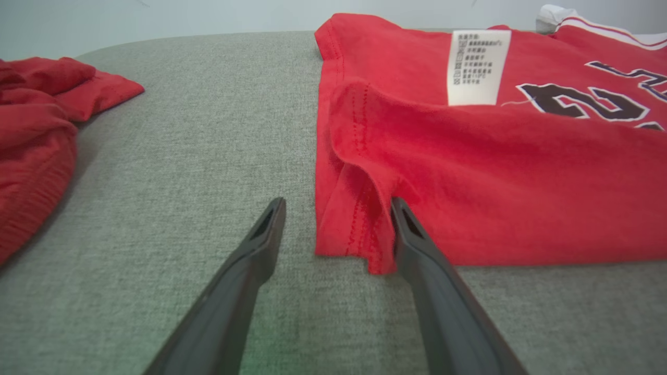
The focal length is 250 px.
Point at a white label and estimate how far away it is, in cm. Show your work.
Position in the image: (478, 67)
Edges: (471, 104), (482, 30)
Apparent size = √((482 - 471)² + (104 - 30)²) = 75 px
Actual size ≈ 3.0 cm
Depth = focal length × actual size / apparent size = 250 × 3.0 / 75 = 10.0 cm
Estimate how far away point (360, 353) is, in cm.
8.0
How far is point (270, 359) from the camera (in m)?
0.080
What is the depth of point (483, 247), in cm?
9.5
